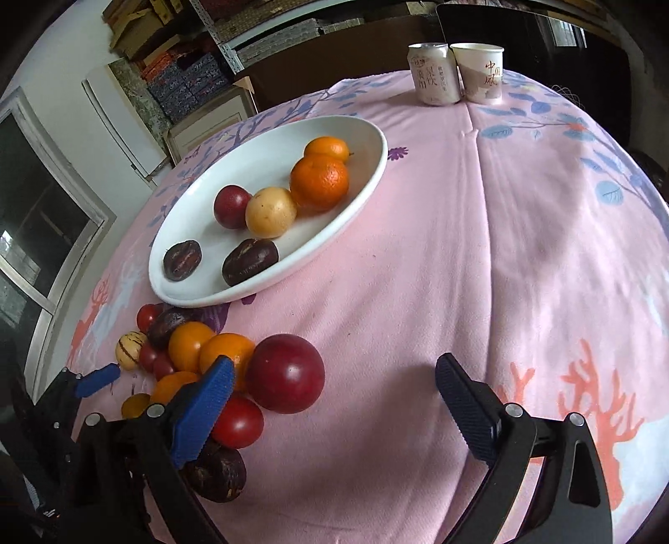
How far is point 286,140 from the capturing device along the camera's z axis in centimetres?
28.1

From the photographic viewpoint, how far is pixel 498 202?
0.15 m

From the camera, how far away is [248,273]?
0.15 m

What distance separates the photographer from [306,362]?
0.11 m

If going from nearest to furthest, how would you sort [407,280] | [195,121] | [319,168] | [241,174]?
[407,280]
[319,168]
[241,174]
[195,121]

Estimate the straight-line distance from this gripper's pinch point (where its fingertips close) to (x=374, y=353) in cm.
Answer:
1.9

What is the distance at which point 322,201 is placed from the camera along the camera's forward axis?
6.92 inches

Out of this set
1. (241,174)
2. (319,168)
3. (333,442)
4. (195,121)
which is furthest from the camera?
(195,121)

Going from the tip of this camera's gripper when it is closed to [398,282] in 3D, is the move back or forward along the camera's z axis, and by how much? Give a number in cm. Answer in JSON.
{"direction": "forward", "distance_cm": 2.0}

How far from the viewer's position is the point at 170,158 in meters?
1.21

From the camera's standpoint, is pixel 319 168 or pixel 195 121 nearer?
pixel 319 168

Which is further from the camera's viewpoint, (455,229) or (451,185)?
(451,185)

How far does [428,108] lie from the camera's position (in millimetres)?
264

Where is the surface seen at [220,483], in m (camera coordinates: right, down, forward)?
(-0.059, 0.101, 0.092)

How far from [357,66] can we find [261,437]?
3.874 ft

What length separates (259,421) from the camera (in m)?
0.12

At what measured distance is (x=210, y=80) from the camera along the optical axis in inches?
36.11

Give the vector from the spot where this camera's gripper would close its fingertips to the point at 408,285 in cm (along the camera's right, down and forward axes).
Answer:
(4.1, -3.7, 1.6)

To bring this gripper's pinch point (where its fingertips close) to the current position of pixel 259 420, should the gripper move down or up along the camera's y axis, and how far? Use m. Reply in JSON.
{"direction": "down", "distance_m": 0.034}

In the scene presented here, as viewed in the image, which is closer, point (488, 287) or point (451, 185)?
point (488, 287)

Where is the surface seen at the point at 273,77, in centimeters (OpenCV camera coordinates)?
(-28.1, -93.1, 85.0)

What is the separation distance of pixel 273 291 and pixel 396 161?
0.526 ft

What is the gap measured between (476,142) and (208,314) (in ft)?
0.95

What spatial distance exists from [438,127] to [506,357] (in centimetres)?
24.6

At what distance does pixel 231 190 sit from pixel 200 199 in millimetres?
120

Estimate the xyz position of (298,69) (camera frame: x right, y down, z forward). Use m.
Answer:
(-0.164, -0.930, 0.811)

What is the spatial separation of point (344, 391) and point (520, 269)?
0.393 feet
